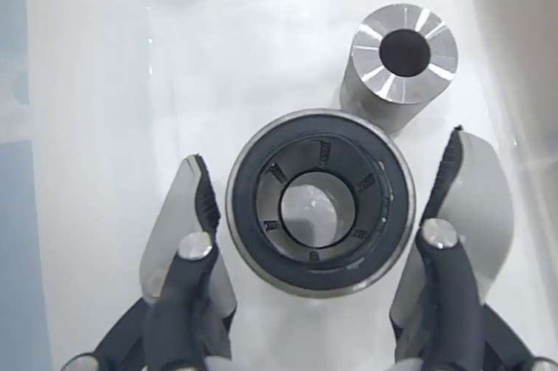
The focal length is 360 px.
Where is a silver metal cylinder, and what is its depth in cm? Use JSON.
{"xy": [402, 74], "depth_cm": 12.6}
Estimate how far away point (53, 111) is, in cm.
16.4
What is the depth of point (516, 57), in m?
0.163
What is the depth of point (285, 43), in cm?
17.6
